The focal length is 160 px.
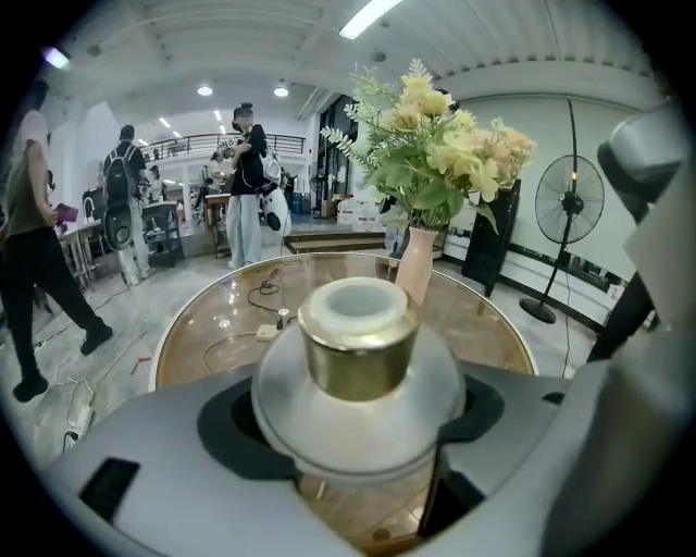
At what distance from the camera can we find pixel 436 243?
222.4 centimetres

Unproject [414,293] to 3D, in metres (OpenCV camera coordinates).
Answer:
(0.107, 0.027, 0.260)

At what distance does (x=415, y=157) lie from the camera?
0.484 ft

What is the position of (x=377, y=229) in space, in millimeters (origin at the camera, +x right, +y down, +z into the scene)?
(498, -864, 2847)

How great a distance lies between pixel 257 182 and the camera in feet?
3.518

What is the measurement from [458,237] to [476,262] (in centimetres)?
58.4

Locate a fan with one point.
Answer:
(569, 200)

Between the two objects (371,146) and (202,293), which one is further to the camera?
(202,293)

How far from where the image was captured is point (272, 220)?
126.7 centimetres

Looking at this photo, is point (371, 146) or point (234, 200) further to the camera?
point (234, 200)

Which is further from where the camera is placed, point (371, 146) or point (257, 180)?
point (257, 180)

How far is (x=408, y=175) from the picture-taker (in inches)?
6.00

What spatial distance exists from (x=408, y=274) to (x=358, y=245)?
6.821 ft

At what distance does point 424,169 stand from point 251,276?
0.394 m

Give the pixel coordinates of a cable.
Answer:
(261,291)

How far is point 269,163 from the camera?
105.4cm

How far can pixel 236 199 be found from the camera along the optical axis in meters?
1.079

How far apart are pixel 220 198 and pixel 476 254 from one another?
286.7cm

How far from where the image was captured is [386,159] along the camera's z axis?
0.524ft
